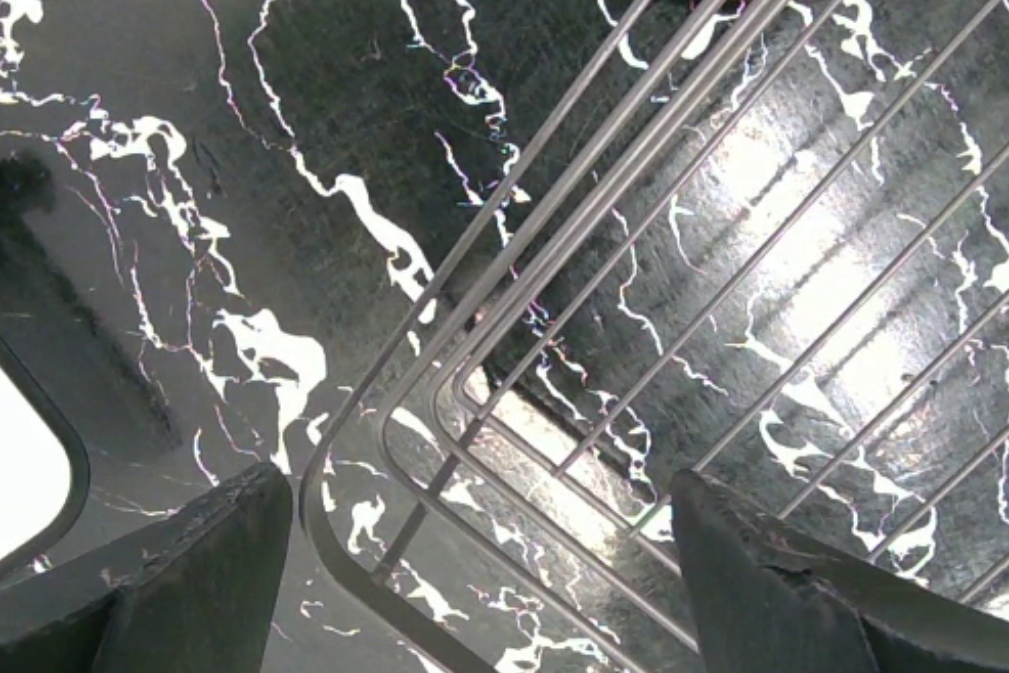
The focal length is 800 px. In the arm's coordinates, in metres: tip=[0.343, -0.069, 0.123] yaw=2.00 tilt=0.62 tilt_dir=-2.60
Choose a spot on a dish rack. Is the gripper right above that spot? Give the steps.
Dish rack: pixel (461, 361)
Going straight down, the gripper lands at: (515, 355)
Gap right in the image: about -0.017 m
Gap up in the image: about -0.002 m
Image right, in the arm's axes = (cos(yaw), sin(yaw)) = (cos(2.00), sin(2.00)) = (-0.416, 0.909)
Image up, in the arm's axes = (-sin(yaw), cos(yaw)) = (-0.909, -0.416)
Move = gap right * image right + gap up * image up = -0.017 * (-0.416, 0.909) + (-0.002) * (-0.909, -0.416) = (0.009, -0.015) m
Goal = tip + move = (0.343, -0.069) + (0.009, -0.015) = (0.352, -0.084) m
Length of the move = sqrt(0.009^2 + (-0.015)^2) = 0.017 m
Lined up (within 0.02 m)? 0.017 < 0.02, so yes
